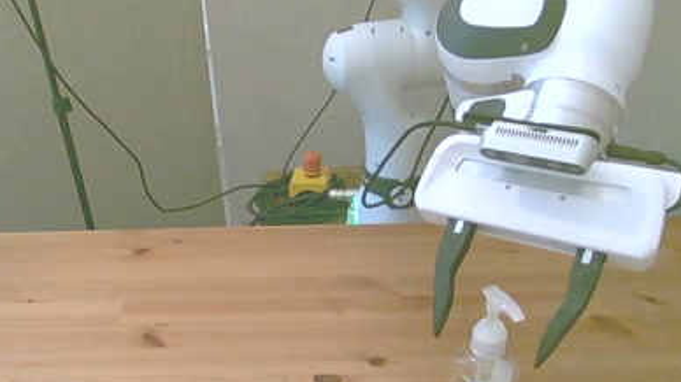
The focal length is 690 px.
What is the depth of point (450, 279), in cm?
57.6
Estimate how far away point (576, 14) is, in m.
0.566
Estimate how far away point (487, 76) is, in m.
0.605
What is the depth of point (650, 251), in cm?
51.1
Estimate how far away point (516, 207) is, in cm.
56.3
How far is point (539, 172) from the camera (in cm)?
56.7
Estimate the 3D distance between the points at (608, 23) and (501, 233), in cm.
18.6
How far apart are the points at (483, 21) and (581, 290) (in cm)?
23.7
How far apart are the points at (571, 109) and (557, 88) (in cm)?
2.2
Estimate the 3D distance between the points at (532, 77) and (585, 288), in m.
0.183
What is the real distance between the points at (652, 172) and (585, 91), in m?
0.081
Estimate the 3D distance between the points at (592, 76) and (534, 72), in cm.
4.8
